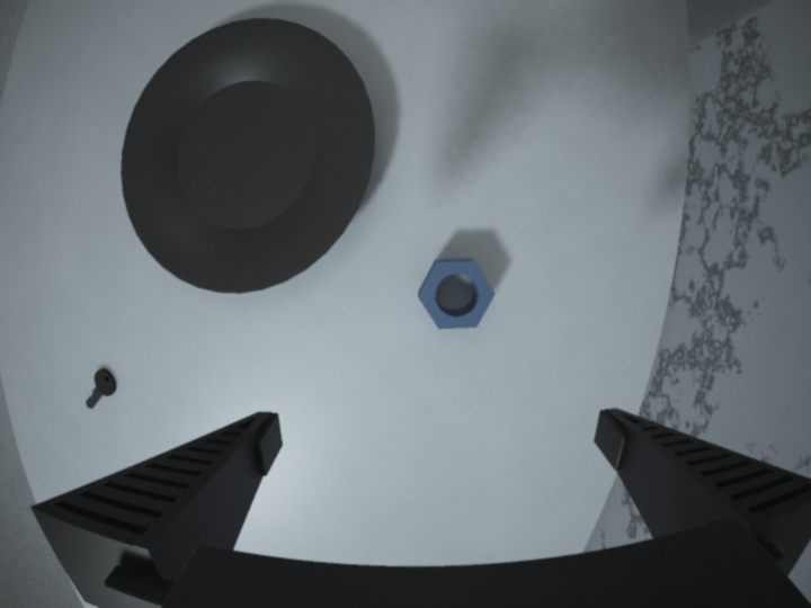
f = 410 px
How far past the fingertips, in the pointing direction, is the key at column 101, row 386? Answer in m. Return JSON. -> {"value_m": 0.094}
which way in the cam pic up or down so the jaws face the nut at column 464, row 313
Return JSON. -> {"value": "up"}
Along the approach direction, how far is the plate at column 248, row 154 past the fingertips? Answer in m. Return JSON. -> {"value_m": 0.095}
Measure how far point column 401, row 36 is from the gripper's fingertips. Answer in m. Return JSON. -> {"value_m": 0.191}
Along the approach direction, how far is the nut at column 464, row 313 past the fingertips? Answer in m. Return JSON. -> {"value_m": 0.081}
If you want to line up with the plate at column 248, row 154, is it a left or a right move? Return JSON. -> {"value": "left"}
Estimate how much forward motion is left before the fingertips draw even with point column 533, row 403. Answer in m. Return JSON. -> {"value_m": 0.093}
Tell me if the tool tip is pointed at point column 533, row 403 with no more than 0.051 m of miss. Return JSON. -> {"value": false}
